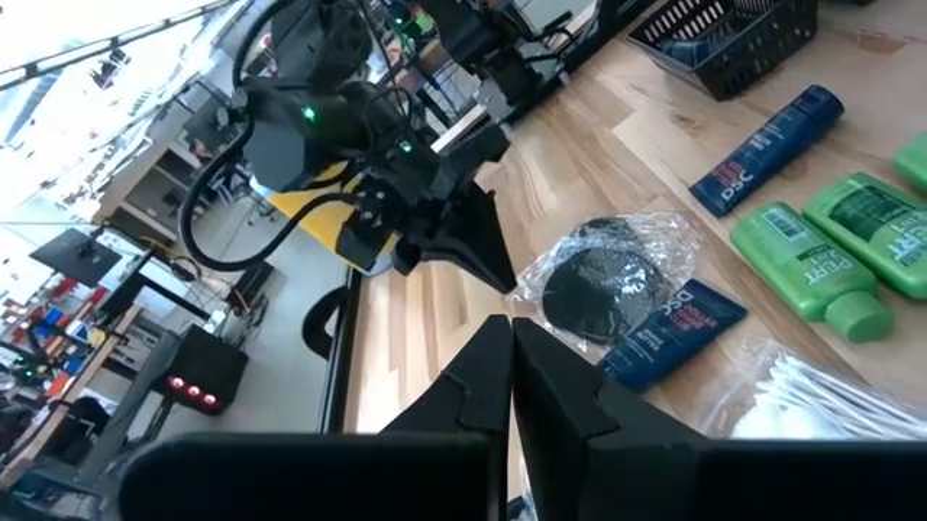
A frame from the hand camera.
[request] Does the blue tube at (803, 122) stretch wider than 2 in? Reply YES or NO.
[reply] NO
